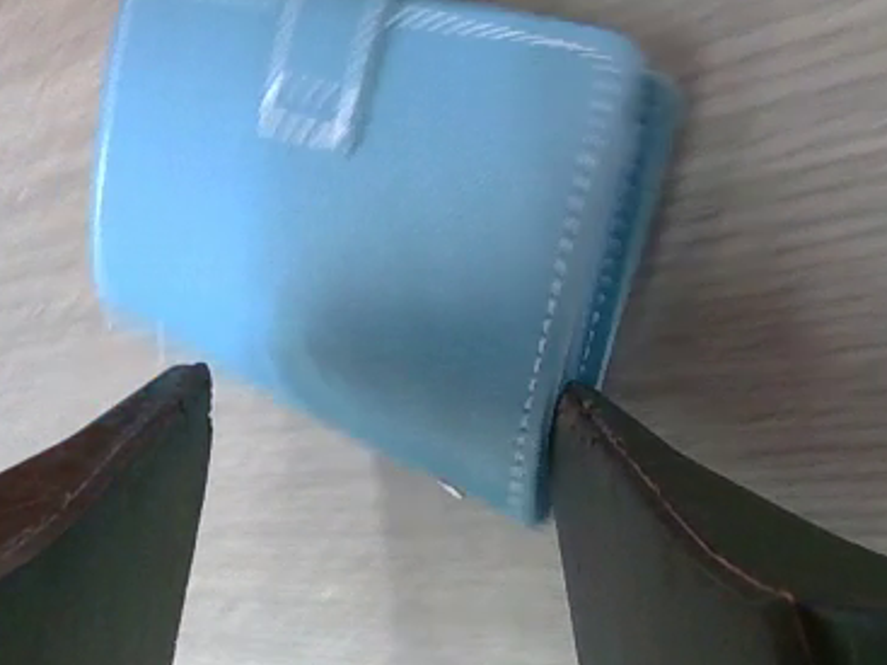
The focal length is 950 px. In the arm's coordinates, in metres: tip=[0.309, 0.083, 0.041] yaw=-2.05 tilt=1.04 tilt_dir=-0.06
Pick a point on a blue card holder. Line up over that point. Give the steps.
Blue card holder: pixel (375, 187)
Going straight down, the gripper lands at: (377, 395)
Offset right in the picture ≈ 0.002 m
Offset up in the picture ≈ 0.033 m
Picture right, in the arm's axes = (cos(yaw), sin(yaw)) = (cos(-2.05), sin(-2.05)) = (-0.461, -0.887)
Picture up, in the arm's axes = (-sin(yaw), cos(yaw)) = (0.887, -0.461)
Move = offset right · picture right + offset up · picture up = 0.002 · (-0.461, -0.887) + 0.033 · (0.887, -0.461) = (0.028, -0.017) m
Goal = tip + move = (0.309, 0.083) + (0.028, -0.017) = (0.337, 0.066) m
Length of the move = √(0.028² + (-0.017)²) = 0.033 m
Lined up before the move (within 0.02 m)? 0.033 ≥ 0.02, so no
